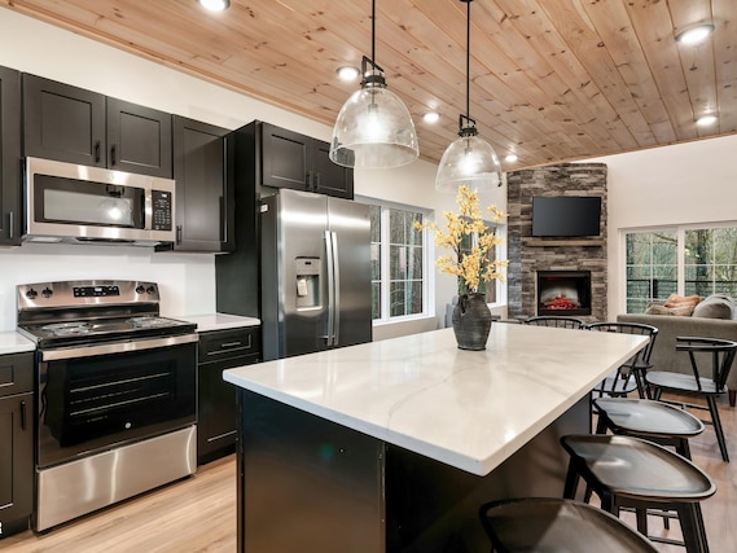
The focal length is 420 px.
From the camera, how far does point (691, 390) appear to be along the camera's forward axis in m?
2.70

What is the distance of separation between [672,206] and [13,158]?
332 inches

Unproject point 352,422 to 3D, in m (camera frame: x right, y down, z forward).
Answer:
(-0.04, 0.34, 0.98)

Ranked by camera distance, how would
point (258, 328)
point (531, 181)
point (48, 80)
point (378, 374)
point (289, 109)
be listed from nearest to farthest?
point (378, 374) → point (48, 80) → point (258, 328) → point (289, 109) → point (531, 181)

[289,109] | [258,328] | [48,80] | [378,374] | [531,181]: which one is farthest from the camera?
[531,181]

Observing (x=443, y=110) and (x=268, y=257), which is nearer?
(x=268, y=257)

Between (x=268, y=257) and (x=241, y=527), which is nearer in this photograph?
(x=241, y=527)

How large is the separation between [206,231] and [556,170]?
636cm

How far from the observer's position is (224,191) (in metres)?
3.01

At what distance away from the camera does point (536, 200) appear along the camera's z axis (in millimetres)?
7132

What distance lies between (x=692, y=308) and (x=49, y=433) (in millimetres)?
5481

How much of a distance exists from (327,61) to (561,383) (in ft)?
8.23

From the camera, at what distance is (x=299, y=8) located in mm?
2245

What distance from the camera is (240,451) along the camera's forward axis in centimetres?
142

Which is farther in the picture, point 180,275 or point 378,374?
point 180,275

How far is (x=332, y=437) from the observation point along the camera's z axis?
1091mm

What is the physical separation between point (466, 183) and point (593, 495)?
6.34 feet

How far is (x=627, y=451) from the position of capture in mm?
1399

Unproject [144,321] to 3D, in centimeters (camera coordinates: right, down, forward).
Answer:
(-137, 28, 253)

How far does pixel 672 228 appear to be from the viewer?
7.09 metres

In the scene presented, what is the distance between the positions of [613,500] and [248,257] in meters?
2.49

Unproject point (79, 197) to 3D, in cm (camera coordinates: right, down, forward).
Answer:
(-161, -44, 230)

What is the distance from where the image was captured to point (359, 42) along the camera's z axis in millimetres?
2575
